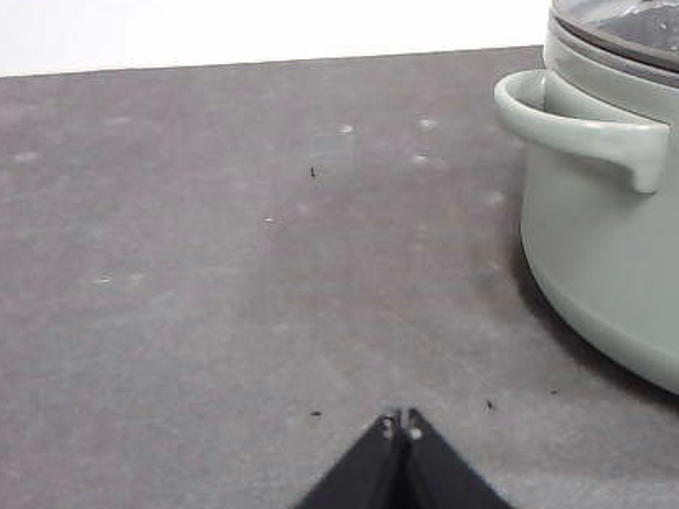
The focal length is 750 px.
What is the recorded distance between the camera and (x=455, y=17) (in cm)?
76.8

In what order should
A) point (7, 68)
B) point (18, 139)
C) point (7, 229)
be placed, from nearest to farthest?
point (7, 229) → point (18, 139) → point (7, 68)

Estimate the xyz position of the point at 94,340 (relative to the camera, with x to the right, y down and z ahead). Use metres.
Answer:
(-0.114, 0.041, 0.362)

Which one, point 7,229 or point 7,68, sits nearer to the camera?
point 7,229

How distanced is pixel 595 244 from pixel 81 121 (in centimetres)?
48.8

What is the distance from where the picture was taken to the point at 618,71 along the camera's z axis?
25.2cm

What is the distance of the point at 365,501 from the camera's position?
3.69 inches

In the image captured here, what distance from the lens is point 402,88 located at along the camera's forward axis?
670 mm

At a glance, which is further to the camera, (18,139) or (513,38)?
(513,38)

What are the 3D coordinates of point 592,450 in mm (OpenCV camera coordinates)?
(95, 74, 273)

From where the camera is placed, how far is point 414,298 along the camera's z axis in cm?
37.4

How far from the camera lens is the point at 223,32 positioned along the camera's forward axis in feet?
2.482

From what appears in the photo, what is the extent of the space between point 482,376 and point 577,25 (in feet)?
0.481

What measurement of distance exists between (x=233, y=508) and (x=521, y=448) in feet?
0.356

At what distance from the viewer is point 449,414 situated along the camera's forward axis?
0.979 ft

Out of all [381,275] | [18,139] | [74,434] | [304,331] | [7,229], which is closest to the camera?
[74,434]

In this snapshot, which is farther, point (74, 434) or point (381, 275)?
point (381, 275)

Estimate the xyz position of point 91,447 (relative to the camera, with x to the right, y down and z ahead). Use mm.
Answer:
(-96, 75, 298)

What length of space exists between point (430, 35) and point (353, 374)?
0.536m

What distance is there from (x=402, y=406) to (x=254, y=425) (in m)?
0.060

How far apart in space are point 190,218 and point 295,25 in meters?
0.358

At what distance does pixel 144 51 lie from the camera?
76.1 centimetres

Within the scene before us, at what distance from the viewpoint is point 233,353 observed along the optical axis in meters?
0.345
